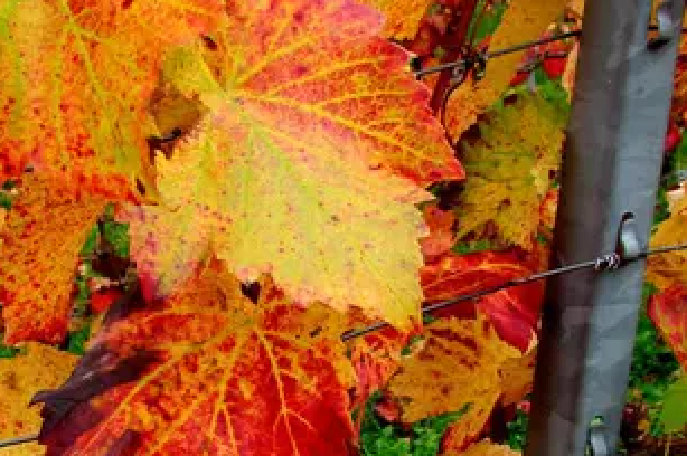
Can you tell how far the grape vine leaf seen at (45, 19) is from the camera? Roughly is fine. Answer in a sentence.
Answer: The grape vine leaf seen at (45, 19) is at a depth of 29 inches.
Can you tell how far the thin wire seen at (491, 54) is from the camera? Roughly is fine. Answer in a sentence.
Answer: The thin wire seen at (491, 54) is at a depth of 38 inches.
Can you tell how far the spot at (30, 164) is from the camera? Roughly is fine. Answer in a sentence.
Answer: The spot at (30, 164) is at a depth of 29 inches.
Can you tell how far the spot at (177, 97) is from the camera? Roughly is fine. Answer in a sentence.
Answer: The spot at (177, 97) is at a depth of 30 inches.
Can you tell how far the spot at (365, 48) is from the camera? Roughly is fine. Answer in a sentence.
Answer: The spot at (365, 48) is at a depth of 31 inches.
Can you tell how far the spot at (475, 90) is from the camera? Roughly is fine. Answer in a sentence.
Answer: The spot at (475, 90) is at a depth of 39 inches.
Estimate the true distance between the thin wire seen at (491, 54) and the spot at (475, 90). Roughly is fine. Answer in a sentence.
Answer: Going straight from the thin wire seen at (491, 54) to the spot at (475, 90) covers 1 inch.
